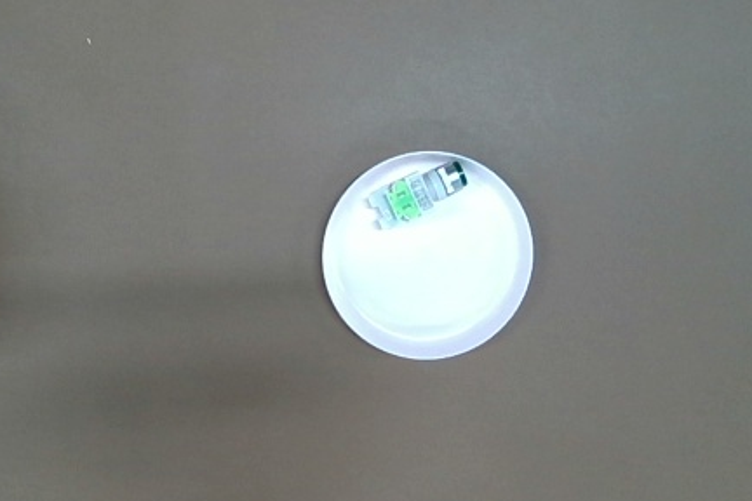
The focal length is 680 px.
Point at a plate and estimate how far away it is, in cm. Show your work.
Position in the image: (429, 284)
Edges: (322, 255), (533, 255)
Apparent span = 533 − 322 = 211 px
Physical span ≈ 18.5 cm
Depth = focal length × physical span ÷ apparent span = 680 × 18.5 ÷ 211 = 59.6 cm
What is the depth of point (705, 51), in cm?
57.2
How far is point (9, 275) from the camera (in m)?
0.62
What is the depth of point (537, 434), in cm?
62.9
